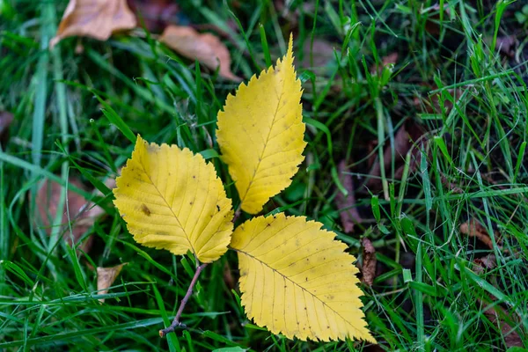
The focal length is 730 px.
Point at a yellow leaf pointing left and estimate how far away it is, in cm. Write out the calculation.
Pixel: (174, 201)
Opposite edges: (128, 159), (226, 250)
Size in pixels = √((226 - 128)² + (250 - 159)²) = 134 px
True size ≈ 4.8 cm
Distance from the camera = focal length × true size / size in pixels = 730 × 4.8 / 134 = 26.1 cm
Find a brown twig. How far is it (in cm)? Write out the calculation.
Pixel: (183, 304)
Opposite edges: (164, 336), (204, 263)
Size in pixels = √((204 - 164)² + (336 - 263)²) = 83 px
True size ≈ 3.0 cm
Distance from the camera = focal length × true size / size in pixels = 730 × 3.0 / 83 = 26.4 cm
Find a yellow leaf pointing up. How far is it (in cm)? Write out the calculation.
Pixel: (264, 134)
Opposite edges: (250, 211), (290, 37)
Size in pixels = √((290 - 250)² + (211 - 37)²) = 179 px
True size ≈ 6.6 cm
Distance from the camera = focal length × true size / size in pixels = 730 × 6.6 / 179 = 26.9 cm
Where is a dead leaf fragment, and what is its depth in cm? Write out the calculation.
Pixel: (199, 48)
Opposite edges: (165, 29), (240, 79)
Size in pixels = √((240 - 165)² + (79 - 29)²) = 90 px
True size ≈ 4.2 cm
Distance from the camera = focal length × true size / size in pixels = 730 × 4.2 / 90 = 34.1 cm
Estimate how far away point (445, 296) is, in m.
0.257
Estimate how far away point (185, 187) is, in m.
0.265
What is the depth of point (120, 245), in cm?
30.5
